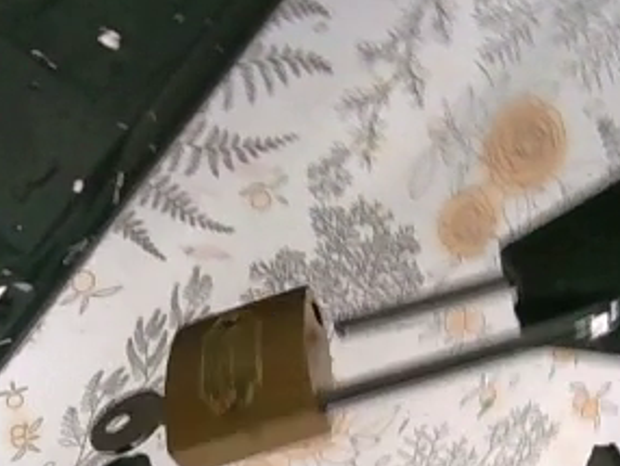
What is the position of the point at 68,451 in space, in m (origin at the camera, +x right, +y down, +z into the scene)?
(-0.094, 0.086, 0.332)

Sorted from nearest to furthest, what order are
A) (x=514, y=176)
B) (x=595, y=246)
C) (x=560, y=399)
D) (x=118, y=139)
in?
1. (x=595, y=246)
2. (x=118, y=139)
3. (x=514, y=176)
4. (x=560, y=399)

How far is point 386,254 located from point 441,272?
0.088ft

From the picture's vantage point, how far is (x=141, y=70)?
32.0 cm

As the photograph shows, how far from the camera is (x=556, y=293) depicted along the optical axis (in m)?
0.133

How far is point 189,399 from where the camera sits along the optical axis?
0.139m

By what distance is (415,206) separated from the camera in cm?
35.5

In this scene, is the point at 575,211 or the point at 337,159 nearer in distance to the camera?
the point at 575,211

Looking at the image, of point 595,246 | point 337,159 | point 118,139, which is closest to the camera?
point 595,246

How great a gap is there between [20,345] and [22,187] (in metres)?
0.058

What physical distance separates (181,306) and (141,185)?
48mm

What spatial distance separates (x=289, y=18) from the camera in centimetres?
32.8

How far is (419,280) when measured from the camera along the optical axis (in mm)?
361

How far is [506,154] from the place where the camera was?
1.190 ft

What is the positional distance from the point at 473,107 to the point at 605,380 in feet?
0.492

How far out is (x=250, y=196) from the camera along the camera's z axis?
335 mm

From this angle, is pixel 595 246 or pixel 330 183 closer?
pixel 595 246

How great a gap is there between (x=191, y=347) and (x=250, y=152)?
193mm

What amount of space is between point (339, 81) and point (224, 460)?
0.727 ft

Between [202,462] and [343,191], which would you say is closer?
[202,462]

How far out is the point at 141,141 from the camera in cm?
32.3

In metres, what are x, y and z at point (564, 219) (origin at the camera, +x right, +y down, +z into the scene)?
(0.041, -0.002, 0.135)

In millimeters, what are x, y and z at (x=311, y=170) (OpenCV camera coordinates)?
(1, -24, 340)
